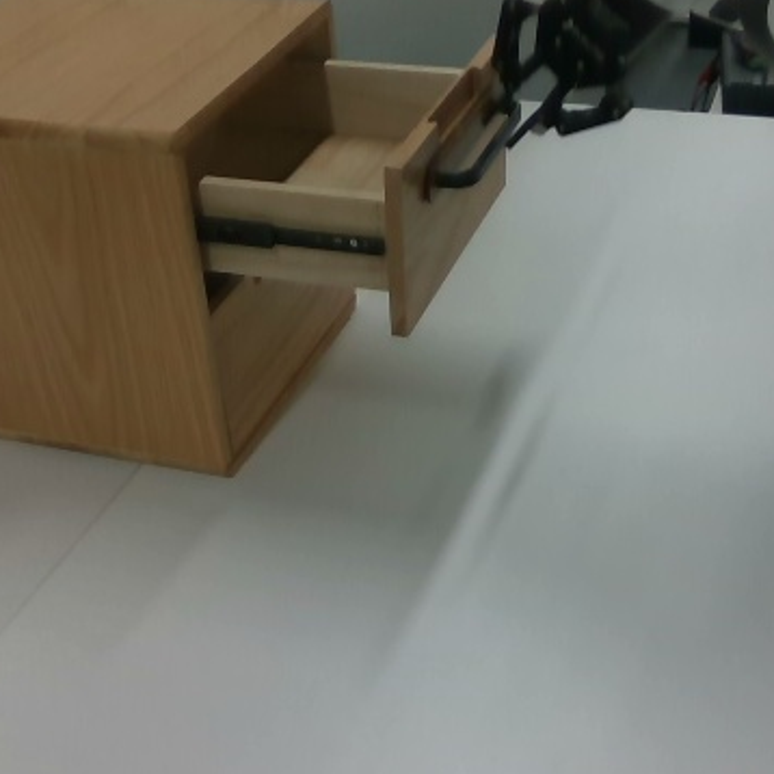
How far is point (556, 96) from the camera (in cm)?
104.9
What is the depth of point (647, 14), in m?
0.97
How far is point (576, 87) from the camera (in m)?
1.04
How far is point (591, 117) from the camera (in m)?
1.05
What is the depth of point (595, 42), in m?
0.99
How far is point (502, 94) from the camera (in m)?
1.08
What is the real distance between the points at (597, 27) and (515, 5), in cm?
8.0
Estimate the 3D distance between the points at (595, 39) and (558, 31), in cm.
4.6
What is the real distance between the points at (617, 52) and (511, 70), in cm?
10.0
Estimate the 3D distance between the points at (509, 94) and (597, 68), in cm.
8.1
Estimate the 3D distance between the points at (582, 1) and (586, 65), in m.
0.06
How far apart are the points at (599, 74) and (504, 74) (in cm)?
8.2
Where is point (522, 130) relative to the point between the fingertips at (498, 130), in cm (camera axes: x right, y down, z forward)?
1.7, 0.6, -2.3
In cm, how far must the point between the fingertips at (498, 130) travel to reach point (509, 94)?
3.9
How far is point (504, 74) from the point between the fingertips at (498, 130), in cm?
5.2
